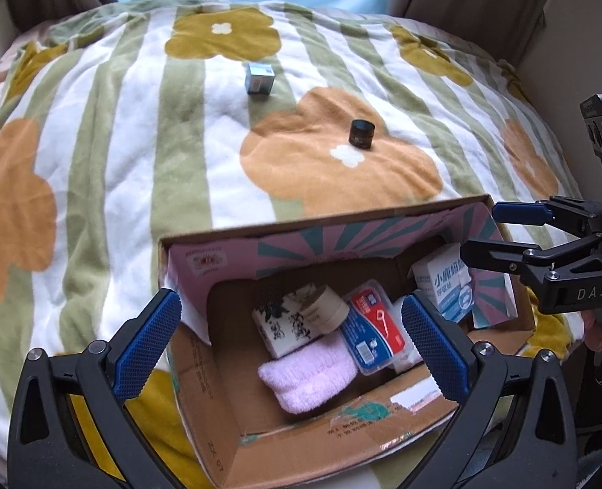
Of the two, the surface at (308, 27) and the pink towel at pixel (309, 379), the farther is the surface at (308, 27).
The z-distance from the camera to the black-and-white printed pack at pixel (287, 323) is 221 millimeters.
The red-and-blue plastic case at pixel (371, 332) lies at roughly 221 millimeters from the camera.
